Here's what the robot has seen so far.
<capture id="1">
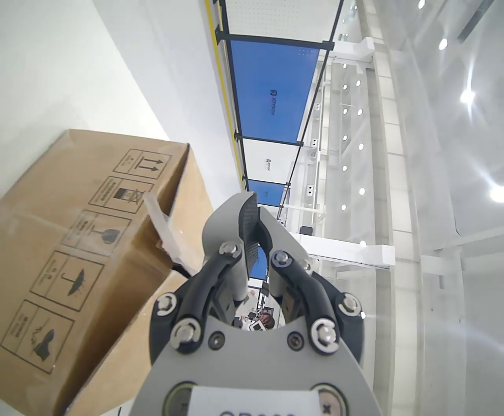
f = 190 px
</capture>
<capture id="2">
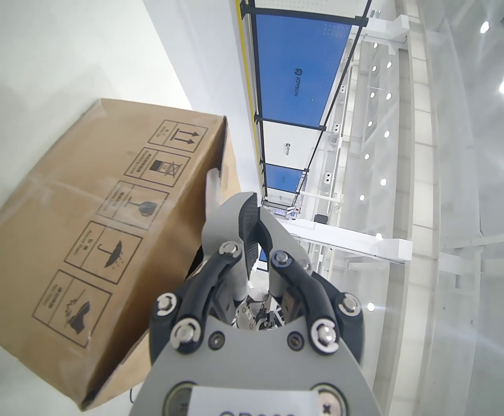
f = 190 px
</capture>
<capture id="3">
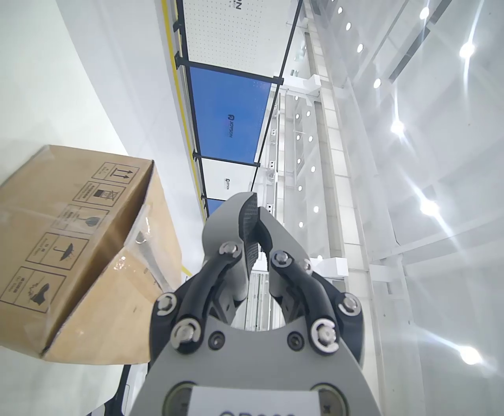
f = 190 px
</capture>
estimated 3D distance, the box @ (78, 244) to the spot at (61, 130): 23cm.
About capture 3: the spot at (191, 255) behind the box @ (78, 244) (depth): 418cm.
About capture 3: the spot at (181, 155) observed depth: 262cm.
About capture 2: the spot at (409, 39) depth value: 811cm.
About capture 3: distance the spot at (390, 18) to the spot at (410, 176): 741cm.
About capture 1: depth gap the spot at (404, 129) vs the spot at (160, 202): 848cm.
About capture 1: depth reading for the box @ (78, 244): 14cm.
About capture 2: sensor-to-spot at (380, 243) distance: 771cm.
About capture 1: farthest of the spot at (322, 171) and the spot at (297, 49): The spot at (322, 171).
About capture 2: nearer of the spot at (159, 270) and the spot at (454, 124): The spot at (159, 270).
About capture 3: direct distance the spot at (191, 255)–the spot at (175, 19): 403cm.
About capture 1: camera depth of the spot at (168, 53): 119cm.
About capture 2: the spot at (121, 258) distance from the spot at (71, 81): 20cm.
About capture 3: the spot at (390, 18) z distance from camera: 762cm.
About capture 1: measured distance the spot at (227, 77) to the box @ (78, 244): 271cm.
